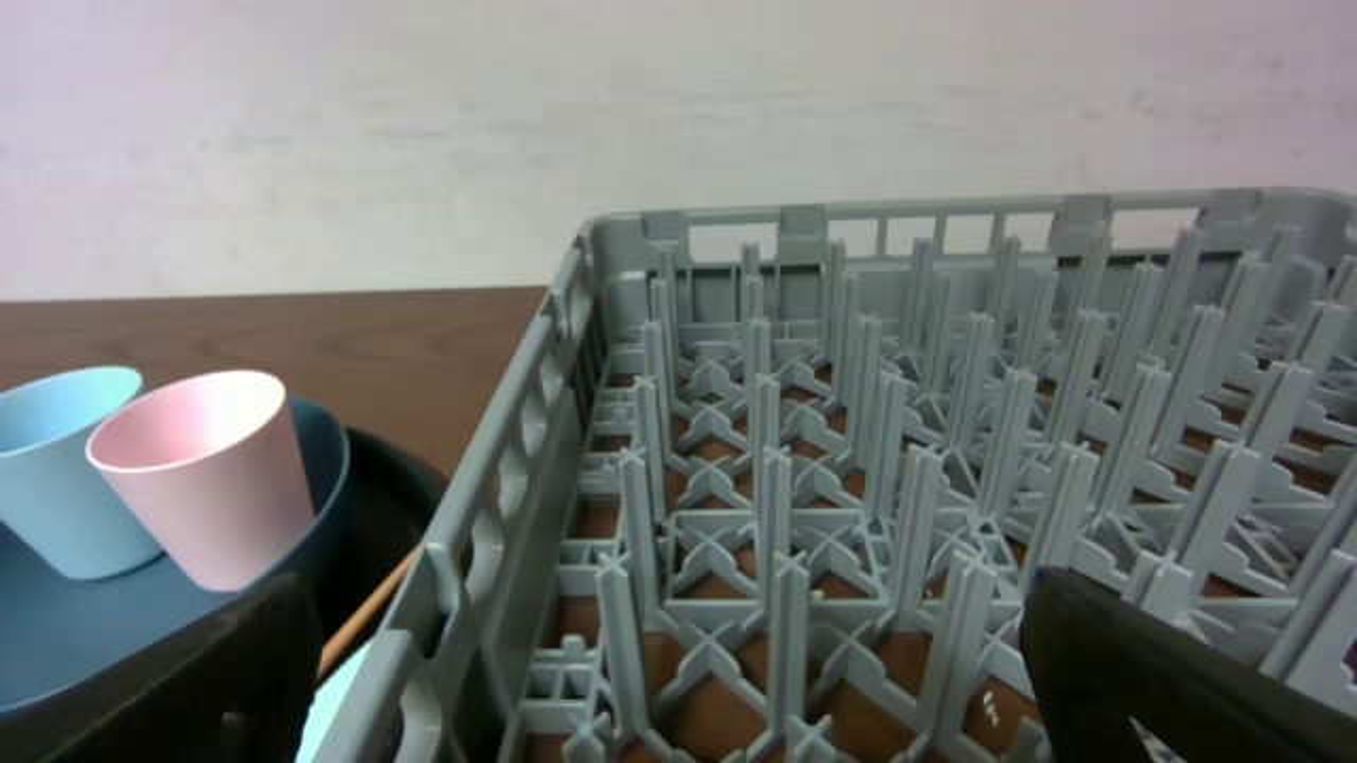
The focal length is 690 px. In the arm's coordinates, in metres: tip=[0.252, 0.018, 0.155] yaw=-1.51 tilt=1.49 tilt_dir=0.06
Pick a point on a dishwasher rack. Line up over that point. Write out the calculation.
Dishwasher rack: pixel (851, 424)
Spot straight below the gripper: below the image
Gap right in the image: about 0.084 m
Gap up in the image: about 0.247 m
Image right, in the arm's axes = (cos(yaw), sin(yaw)) = (cos(-1.51), sin(-1.51)) = (0.061, -0.998)
Image up, in the arm's axes = (-sin(yaw), cos(yaw)) = (0.998, 0.061)
Move = gap right * image right + gap up * image up = 0.084 * (0.061, -0.998) + 0.247 * (0.998, 0.061) = (0.252, -0.069) m
Goal = tip + move = (0.252, 0.018) + (0.252, -0.069) = (0.504, -0.051) m
Distance to move = sqrt(0.252^2 + (-0.069)^2) = 0.261 m
Lined up already (within 0.02 m)? 0.261 >= 0.02, so no
